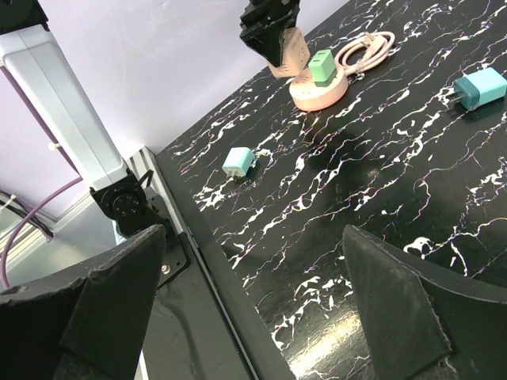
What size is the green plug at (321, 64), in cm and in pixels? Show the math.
Actual span ≈ 5.8 cm
Edge pixels: (317, 51), (329, 85)
Span in pixels = √((329 − 317)² + (85 − 51)²) = 36 px
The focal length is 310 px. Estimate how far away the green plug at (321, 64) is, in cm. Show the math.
Distance from the camera = focal length × actual span ÷ span in pixels = 310 × 5.8 ÷ 36 = 49.9 cm
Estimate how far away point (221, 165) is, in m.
0.576
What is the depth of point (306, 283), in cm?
36.9
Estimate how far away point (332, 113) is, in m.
0.522
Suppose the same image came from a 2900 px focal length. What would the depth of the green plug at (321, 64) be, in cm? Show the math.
Distance from the camera = focal length × actual span ÷ span in pixels = 2900 × 5.8 ÷ 36 = 467.2 cm
